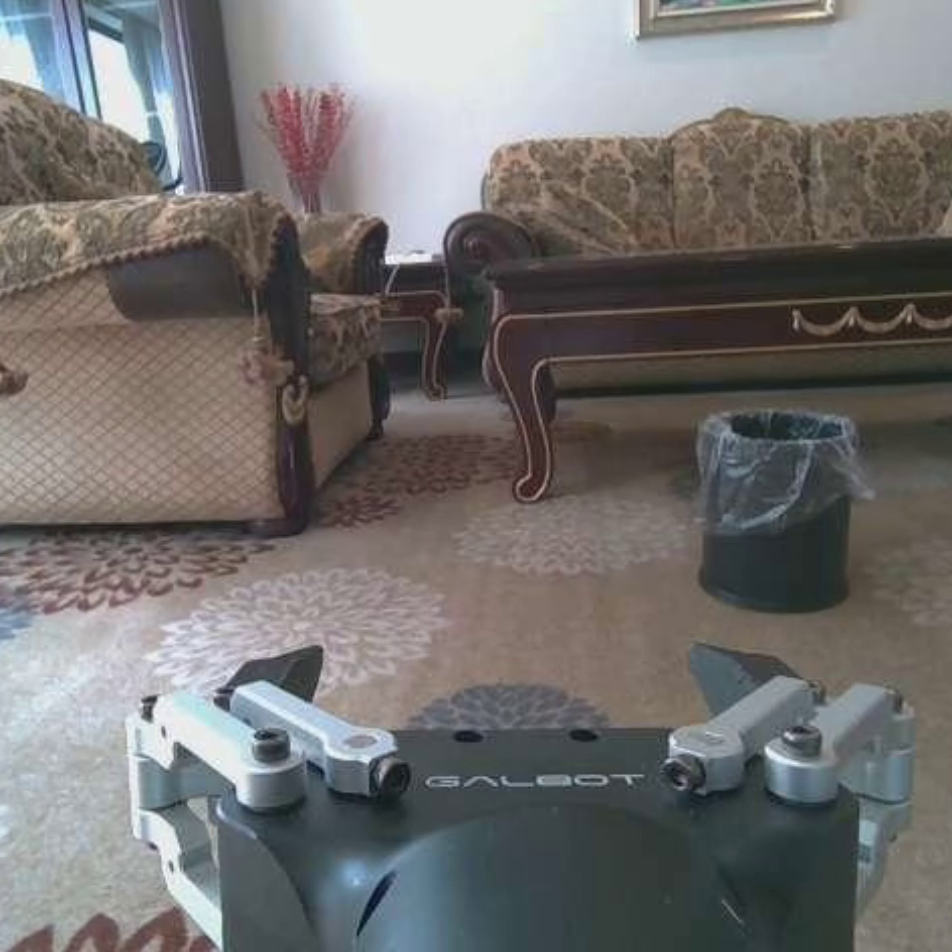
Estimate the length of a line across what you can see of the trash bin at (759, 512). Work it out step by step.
Physical size ≈ 20.7 cm
Endpoints: (698, 512), (848, 512)
Apparent size = 848 - 698 = 150 px
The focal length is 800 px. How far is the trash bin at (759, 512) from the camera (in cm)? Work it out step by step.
Distance = focal length × physical size / apparent size = 800 × 20.7 / 150 = 110.4 cm
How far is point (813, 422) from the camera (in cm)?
126.9
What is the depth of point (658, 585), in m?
1.30
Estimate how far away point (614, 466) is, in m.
1.99
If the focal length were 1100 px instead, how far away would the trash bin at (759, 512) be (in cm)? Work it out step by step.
Distance = focal length × physical size / apparent size = 1100 × 20.7 / 150 = 151.8 cm
